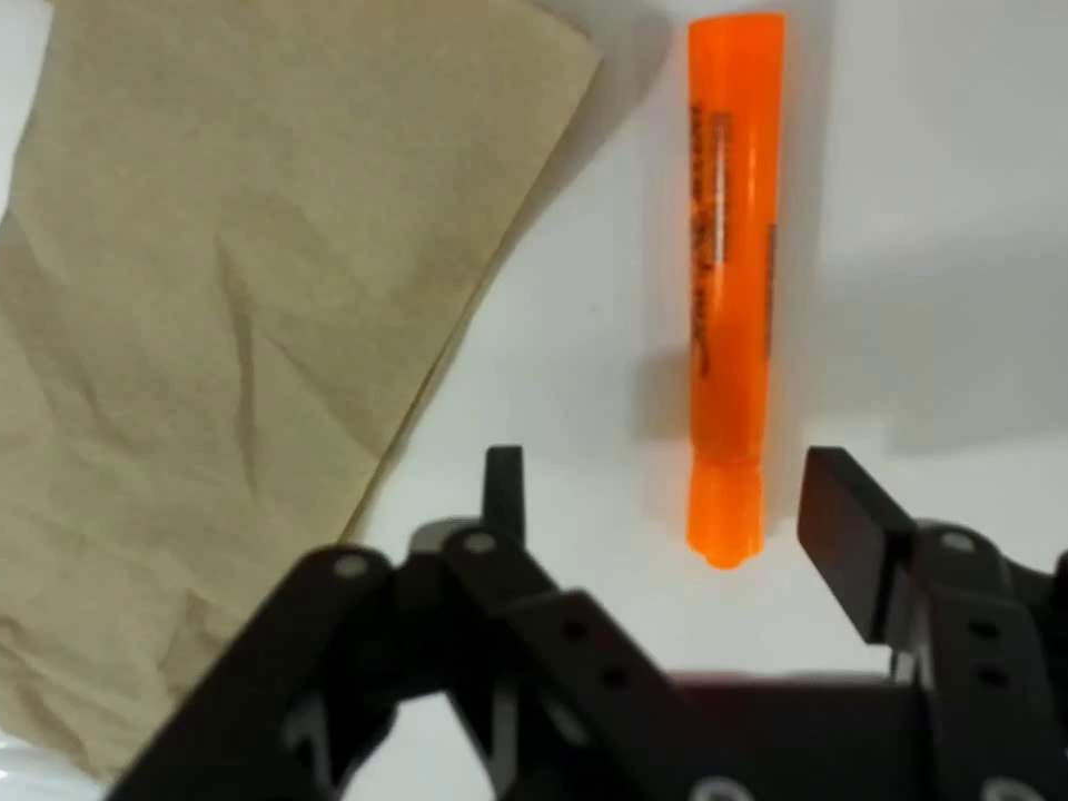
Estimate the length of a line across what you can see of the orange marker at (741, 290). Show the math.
True span ≈ 1.6 cm
Endpoints: (692, 290), (771, 290)
Span in the image = 771 - 692 = 79 px
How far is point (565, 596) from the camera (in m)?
0.102
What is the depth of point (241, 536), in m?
0.204
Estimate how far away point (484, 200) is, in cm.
17.1
